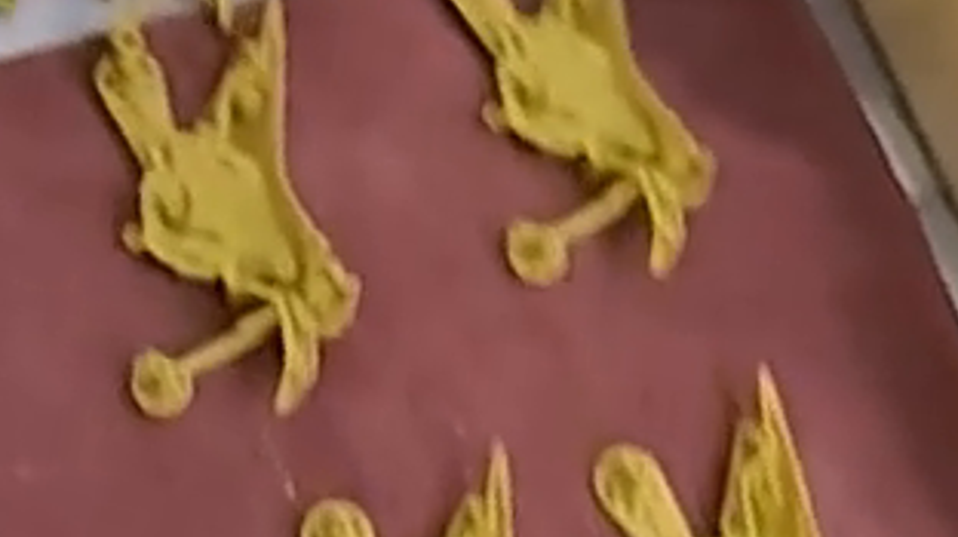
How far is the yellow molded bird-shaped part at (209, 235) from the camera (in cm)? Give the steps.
Edge pixels: (259, 8), (304, 397)
True size ~ 9.7 cm
Size in the image = sqrt((304 - 259)**2 + (397 - 8)**2) = 392 px
Focal length ~ 1750 px
Depth = focal length * true size / size in the image = 1750 * 9.7 / 392 = 43.3 cm
